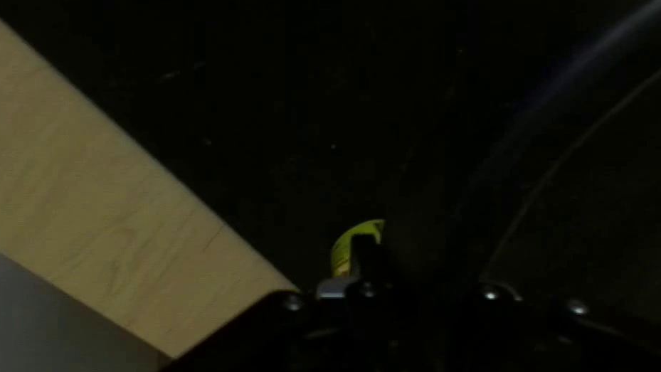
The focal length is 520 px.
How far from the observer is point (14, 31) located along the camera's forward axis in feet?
1.032

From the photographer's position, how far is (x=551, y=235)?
1.615 ft

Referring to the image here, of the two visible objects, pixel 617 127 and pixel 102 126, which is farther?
pixel 617 127

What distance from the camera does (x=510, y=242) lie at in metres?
0.483

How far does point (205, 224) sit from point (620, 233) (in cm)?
39.5

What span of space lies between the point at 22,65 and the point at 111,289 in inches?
6.85

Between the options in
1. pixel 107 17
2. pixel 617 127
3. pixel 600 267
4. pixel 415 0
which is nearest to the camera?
pixel 107 17

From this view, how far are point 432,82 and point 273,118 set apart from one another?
0.124m

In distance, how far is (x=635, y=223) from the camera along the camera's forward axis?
1.690ft

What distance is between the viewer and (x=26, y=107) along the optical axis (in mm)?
332

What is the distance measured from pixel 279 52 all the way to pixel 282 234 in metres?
0.142

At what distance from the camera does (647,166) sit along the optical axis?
1.607 feet

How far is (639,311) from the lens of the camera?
1.866 ft

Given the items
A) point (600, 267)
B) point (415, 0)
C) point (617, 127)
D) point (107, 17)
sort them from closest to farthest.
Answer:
point (107, 17) → point (415, 0) → point (617, 127) → point (600, 267)

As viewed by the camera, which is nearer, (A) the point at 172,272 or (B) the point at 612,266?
(A) the point at 172,272

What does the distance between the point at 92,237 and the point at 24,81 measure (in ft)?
0.382

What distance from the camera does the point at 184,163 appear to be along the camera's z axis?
375 millimetres

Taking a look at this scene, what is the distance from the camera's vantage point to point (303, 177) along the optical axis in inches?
15.92

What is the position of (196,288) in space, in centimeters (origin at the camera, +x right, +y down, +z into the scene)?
(-10.9, 8.3, 41.6)

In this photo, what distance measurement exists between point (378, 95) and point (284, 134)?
0.075 metres

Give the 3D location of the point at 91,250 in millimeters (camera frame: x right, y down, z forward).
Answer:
(-178, 48, 380)

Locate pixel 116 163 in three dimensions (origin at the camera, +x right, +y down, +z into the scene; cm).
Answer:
(-15.0, -1.6, 36.1)

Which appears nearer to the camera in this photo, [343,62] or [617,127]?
[343,62]
